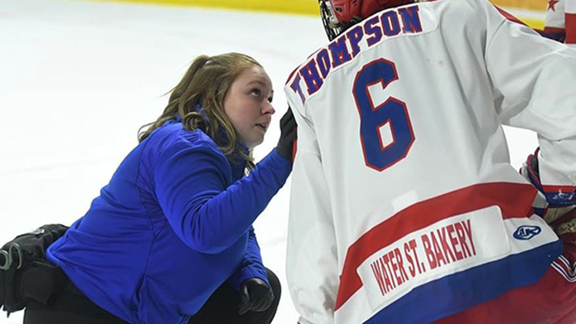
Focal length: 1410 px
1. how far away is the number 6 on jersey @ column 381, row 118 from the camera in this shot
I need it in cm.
~313.9 cm
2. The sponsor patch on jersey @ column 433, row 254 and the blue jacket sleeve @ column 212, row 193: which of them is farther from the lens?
the blue jacket sleeve
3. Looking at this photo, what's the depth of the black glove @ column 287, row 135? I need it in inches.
~142.7 in
